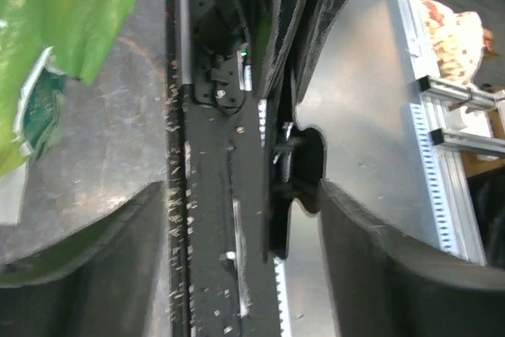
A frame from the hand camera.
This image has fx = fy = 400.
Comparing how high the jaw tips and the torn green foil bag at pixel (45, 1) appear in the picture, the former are lower.
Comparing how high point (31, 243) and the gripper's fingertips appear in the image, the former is lower.
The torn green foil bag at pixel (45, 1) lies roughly 7.9 inches from the fingertips.
